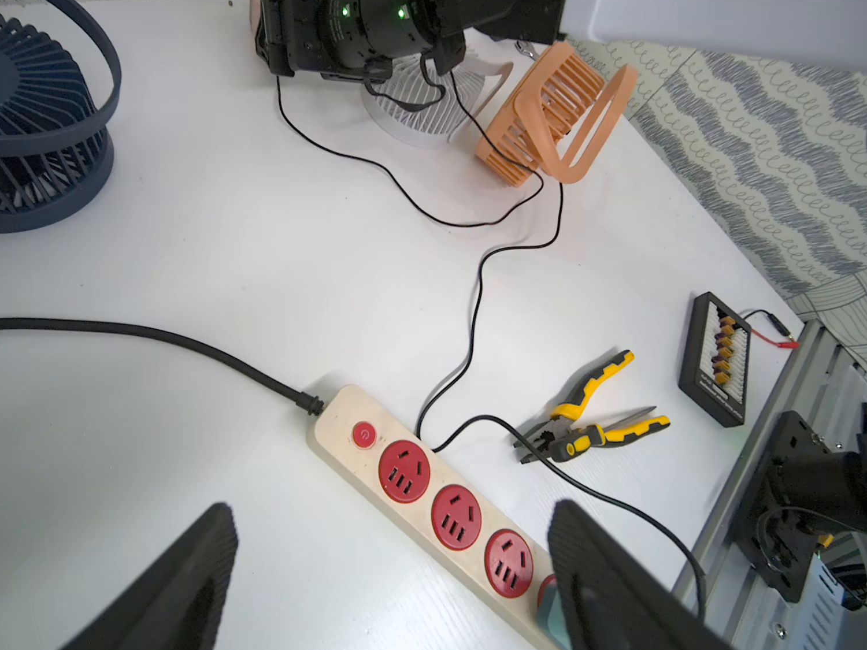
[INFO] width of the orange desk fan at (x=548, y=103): 0.092 meters
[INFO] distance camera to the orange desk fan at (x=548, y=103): 0.377 meters
